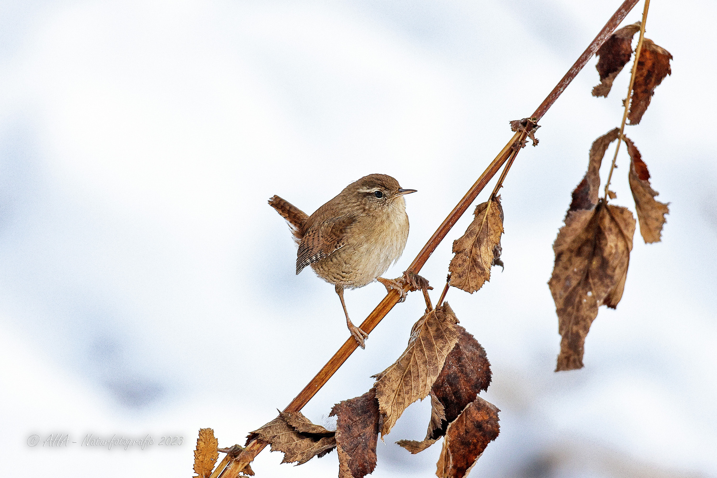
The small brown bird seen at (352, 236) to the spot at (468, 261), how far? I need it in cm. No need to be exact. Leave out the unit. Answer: 11
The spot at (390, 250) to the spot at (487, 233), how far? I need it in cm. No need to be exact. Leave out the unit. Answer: 10
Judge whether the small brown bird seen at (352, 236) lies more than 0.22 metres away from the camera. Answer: Yes
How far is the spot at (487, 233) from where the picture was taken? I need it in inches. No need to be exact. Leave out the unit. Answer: 8
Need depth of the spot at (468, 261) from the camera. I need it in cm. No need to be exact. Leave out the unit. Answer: 20
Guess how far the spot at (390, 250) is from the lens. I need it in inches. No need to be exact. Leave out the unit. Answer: 12
